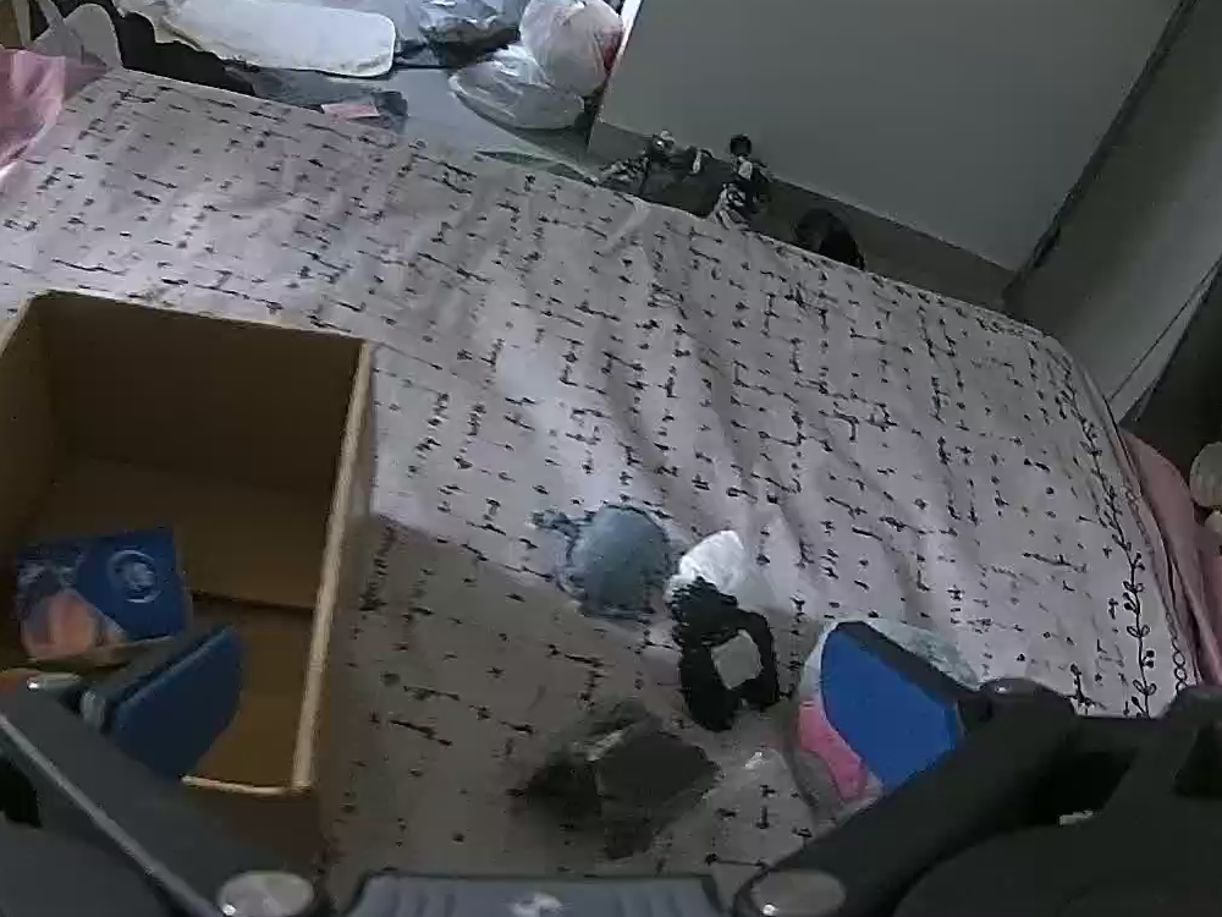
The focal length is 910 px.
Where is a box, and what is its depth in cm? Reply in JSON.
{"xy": [114, 415], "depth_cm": 37.6}
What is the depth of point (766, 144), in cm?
157.0
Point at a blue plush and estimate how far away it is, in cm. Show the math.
Pixel: (616, 569)
Endpoints: (600, 509), (613, 617)
Size in pixels = √((613 - 600)² + (617 - 509)²) = 109 px
Real size ≈ 5.3 cm
Depth = focal length × real size / size in pixels = 910 × 5.3 / 109 = 44.2 cm
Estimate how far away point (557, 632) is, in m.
0.397
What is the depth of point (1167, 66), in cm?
123.5
